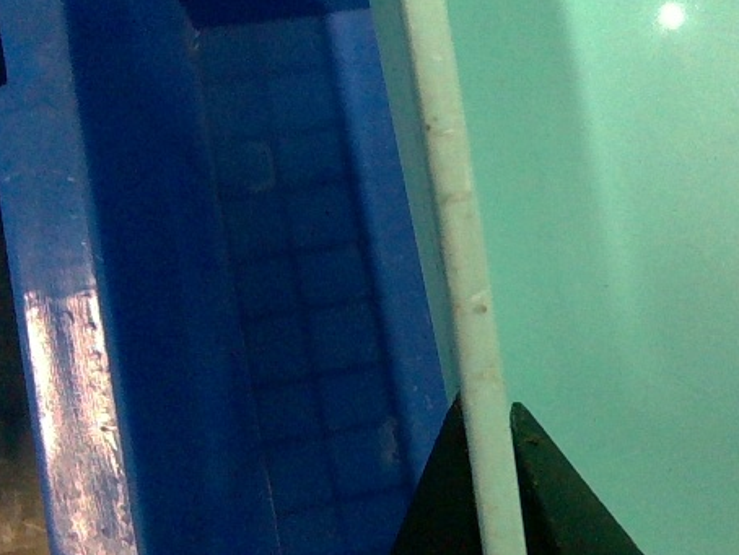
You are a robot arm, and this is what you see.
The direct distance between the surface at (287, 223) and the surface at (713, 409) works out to 227 mm.
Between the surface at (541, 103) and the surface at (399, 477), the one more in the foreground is the surface at (541, 103).
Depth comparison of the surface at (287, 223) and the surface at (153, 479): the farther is the surface at (287, 223).
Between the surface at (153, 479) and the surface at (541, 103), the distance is 133 mm.
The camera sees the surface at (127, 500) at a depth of 151 mm.
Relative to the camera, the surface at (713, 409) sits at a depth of 163 mm.
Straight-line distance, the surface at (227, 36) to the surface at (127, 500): 265 mm.
